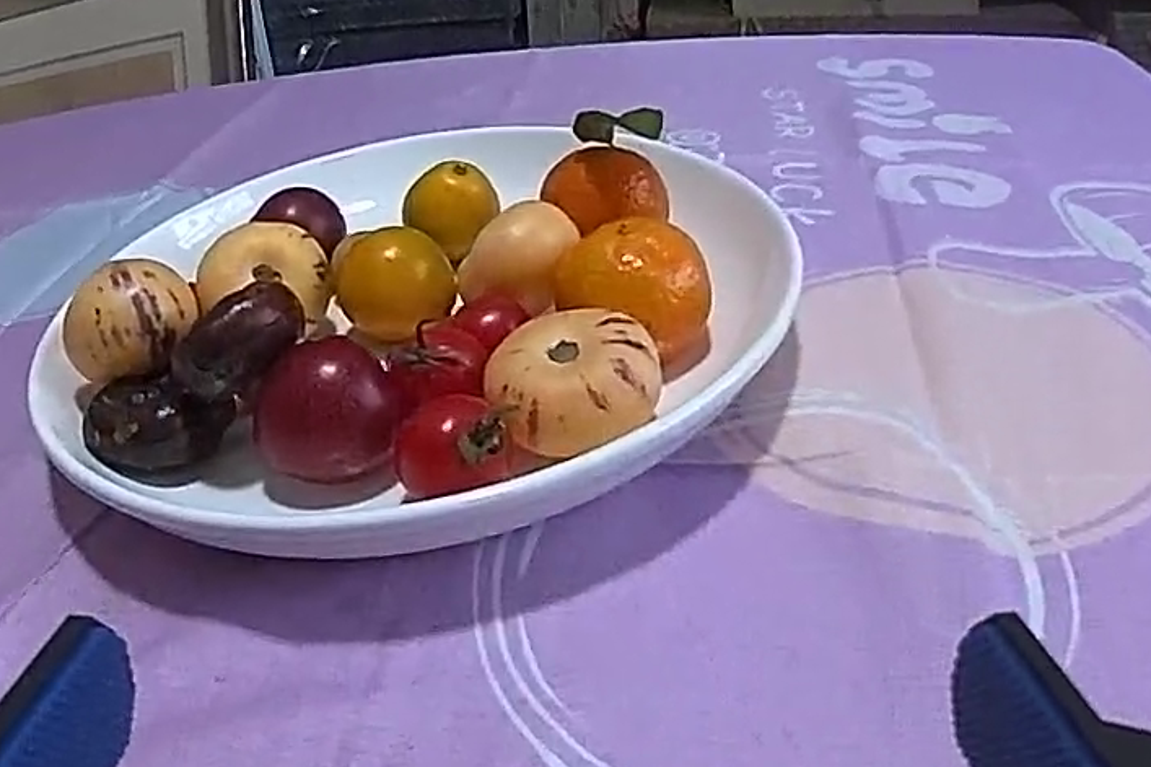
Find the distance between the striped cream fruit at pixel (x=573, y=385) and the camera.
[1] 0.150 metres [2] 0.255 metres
[2]

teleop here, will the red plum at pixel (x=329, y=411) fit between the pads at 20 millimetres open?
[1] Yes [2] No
[2]

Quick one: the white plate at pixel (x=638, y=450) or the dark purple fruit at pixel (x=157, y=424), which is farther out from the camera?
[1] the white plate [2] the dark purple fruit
[2]

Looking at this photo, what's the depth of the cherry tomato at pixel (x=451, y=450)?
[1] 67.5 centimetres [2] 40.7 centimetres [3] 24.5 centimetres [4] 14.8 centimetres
[3]

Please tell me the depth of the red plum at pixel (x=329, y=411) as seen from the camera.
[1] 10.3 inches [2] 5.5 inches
[1]

